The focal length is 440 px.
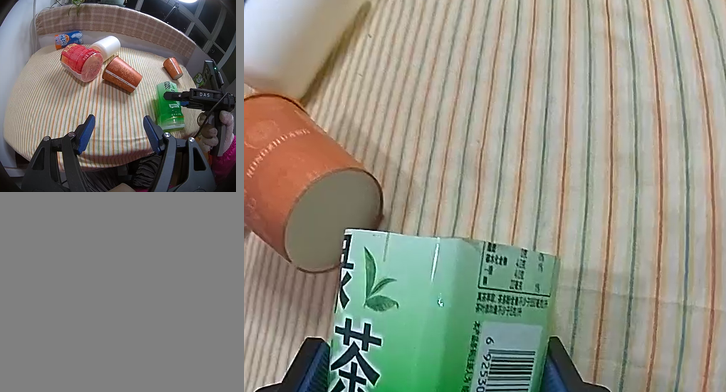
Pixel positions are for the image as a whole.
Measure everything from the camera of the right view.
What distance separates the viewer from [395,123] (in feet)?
0.710

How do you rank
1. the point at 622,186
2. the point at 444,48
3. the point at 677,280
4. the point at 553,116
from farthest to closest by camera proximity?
the point at 444,48 > the point at 553,116 > the point at 622,186 > the point at 677,280

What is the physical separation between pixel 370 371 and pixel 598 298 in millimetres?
79

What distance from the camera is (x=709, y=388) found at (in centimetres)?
10.8

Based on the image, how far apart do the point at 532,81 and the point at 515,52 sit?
1.9 centimetres

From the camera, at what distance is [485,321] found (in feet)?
0.292

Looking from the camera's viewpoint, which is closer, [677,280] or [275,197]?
[677,280]

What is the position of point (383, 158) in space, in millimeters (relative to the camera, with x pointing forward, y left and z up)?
(212, 50, 19)

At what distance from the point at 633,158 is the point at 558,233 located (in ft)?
0.123

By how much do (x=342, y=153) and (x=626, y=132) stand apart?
11.4 centimetres

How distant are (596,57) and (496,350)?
0.127 metres

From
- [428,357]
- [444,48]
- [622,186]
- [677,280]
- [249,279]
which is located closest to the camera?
[428,357]

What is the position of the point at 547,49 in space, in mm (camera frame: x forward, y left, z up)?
(184, -28, 64)

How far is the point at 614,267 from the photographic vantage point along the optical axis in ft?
0.451

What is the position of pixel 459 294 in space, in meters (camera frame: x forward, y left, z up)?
(0.086, 0.005, -0.020)

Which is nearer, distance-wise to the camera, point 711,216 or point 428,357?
point 428,357

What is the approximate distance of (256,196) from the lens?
16.5 centimetres

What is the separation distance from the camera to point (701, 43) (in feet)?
0.482

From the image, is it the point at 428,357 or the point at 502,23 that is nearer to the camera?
the point at 428,357

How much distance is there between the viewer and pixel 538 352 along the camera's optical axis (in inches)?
3.85

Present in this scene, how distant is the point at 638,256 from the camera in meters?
0.135

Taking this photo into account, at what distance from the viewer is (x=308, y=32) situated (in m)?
0.242

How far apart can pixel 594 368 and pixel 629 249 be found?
40mm
